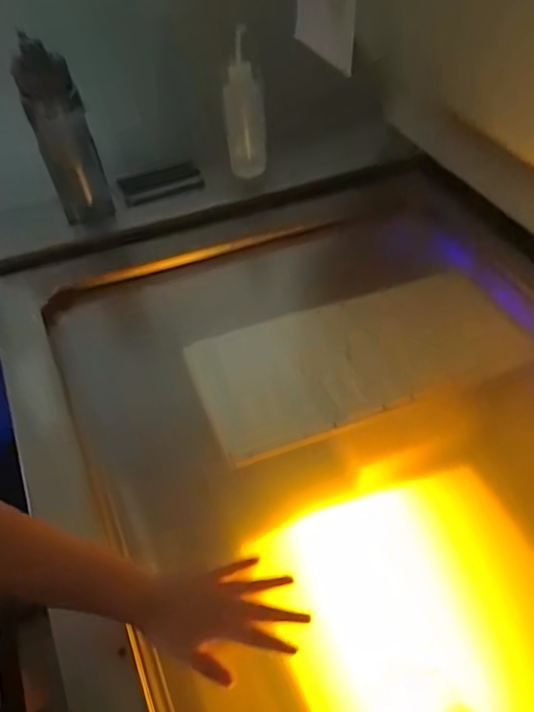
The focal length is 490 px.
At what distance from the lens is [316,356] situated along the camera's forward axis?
30.13 inches

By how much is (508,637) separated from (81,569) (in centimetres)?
56.5

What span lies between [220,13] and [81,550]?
0.956m

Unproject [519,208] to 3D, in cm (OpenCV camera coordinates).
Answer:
(40.5, -21.4, 84.6)

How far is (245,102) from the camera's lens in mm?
1010

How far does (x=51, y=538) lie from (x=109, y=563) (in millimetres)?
53

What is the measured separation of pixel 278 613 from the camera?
0.465 meters

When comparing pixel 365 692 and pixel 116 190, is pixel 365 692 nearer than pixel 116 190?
Yes

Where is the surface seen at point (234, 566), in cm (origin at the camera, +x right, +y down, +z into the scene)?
(-3.4, 23.5, 50.4)

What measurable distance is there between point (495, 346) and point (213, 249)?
0.503 m

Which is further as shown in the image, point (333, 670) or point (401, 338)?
point (401, 338)

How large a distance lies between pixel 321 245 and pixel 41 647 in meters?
0.804

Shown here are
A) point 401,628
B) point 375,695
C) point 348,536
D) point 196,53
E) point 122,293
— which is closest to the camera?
point 375,695

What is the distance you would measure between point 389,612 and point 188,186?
0.829 metres

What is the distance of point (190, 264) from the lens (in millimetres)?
930

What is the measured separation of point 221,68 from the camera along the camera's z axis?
1139 millimetres

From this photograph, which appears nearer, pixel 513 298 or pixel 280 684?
pixel 280 684

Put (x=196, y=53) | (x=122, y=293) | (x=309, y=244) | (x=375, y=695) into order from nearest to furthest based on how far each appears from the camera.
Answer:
1. (x=375, y=695)
2. (x=122, y=293)
3. (x=309, y=244)
4. (x=196, y=53)

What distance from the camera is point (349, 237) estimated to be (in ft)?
3.267

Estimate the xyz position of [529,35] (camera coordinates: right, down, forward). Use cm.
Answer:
(32.6, -36.7, 70.5)

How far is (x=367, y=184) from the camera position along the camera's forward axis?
1.047 m

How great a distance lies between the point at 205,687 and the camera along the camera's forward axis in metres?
0.605

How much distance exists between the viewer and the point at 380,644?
623 mm
